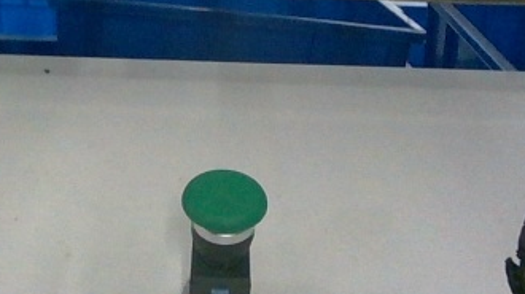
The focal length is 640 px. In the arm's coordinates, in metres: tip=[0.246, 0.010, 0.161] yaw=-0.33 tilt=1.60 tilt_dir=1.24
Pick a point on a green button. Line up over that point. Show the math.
Green button: pixel (223, 201)
Where the gripper would land: below the image
Error right in the image ≈ 0.007 m
Error up in the image ≈ 0.150 m
Image right, in the arm's axes = (cos(yaw), sin(yaw)) = (cos(-0.33), sin(-0.33)) = (0.946, -0.324)
Image up, in the arm's axes = (-sin(yaw), cos(yaw)) = (0.324, 0.946)
Move = error right * image right + error up * image up = 0.007 * (0.946, -0.324) + 0.150 * (0.324, 0.946) = (0.055, 0.140) m
New position = tip + move = (0.246, 0.010) + (0.055, 0.140) = (0.301, 0.150) m
Length of the move = sqrt(0.055^2 + 0.140^2) = 0.150 m
Lined up before moving (within 0.02 m)? 0.150 >= 0.02, so no
